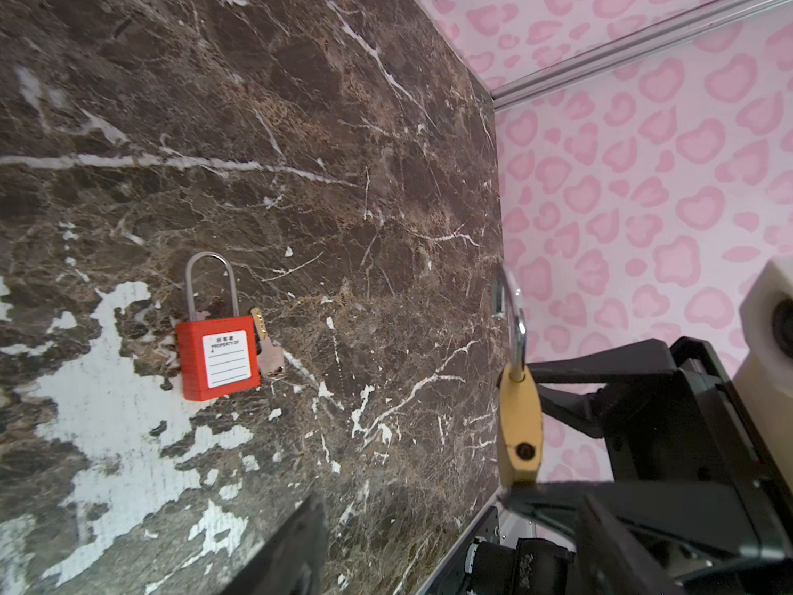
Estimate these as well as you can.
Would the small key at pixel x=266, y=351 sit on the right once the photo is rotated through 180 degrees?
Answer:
Yes.
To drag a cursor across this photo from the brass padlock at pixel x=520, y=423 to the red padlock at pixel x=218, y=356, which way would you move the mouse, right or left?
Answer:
Left.
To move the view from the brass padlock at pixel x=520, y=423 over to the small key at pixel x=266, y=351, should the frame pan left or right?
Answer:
Left.
